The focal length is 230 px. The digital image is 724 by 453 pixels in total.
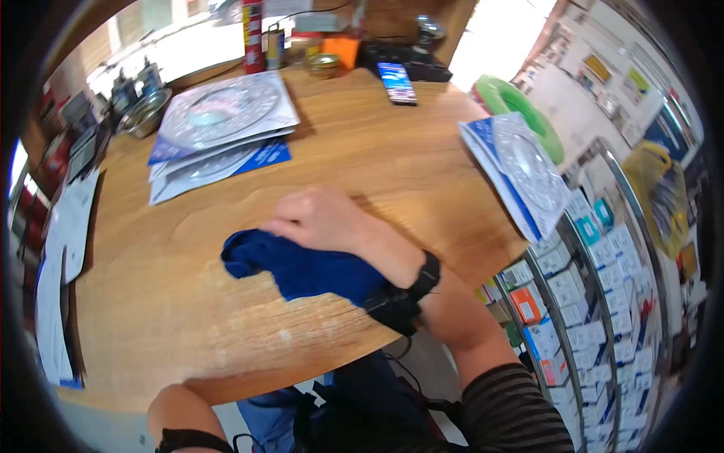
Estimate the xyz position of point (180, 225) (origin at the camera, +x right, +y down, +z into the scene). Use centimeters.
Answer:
(-28.5, -0.4, 27.7)

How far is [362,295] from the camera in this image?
28.6 cm

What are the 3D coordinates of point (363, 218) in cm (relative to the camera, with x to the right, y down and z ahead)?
(-0.1, -1.1, 24.8)

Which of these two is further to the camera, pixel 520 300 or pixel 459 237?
pixel 520 300

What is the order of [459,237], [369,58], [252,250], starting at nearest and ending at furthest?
[252,250], [459,237], [369,58]

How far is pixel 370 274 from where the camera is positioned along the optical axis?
28.7cm

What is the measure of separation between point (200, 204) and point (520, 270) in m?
1.000

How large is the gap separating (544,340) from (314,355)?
961mm

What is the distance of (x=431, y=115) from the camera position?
52.1cm

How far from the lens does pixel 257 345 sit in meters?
0.234

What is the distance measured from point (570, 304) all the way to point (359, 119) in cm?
90.7

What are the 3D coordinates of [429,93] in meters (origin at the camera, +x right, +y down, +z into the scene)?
(0.216, -0.446, 0.652)

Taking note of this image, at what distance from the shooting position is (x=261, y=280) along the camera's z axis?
27.0cm

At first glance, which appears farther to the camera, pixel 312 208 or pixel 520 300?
pixel 520 300

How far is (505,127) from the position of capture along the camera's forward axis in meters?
0.428

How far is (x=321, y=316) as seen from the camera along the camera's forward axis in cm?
26.9

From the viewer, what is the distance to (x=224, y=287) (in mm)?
260

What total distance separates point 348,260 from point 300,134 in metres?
0.270

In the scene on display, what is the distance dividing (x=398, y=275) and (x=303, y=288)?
0.117m

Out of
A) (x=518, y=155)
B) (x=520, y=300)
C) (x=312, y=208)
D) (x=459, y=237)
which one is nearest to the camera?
(x=312, y=208)

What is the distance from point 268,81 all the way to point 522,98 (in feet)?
3.687

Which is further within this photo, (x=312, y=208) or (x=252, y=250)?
(x=252, y=250)

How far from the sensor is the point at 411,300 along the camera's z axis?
0.771 ft
